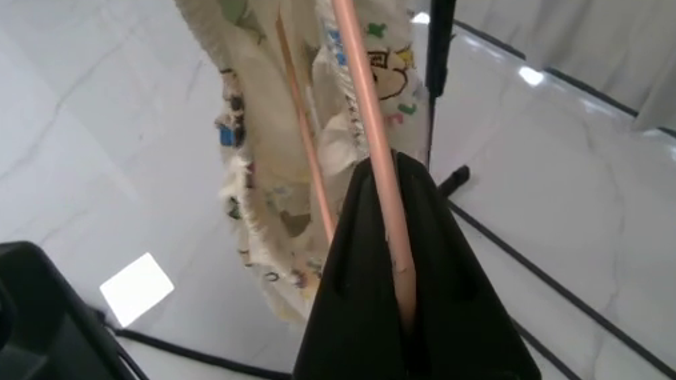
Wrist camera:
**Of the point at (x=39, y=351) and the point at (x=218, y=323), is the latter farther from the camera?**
Yep

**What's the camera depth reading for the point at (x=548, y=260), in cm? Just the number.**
112.7

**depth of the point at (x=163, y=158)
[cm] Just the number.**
143.0

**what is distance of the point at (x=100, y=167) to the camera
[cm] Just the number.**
142.2

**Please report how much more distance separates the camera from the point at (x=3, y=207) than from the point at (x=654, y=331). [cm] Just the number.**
35.1

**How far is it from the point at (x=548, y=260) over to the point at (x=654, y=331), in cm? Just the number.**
27.8

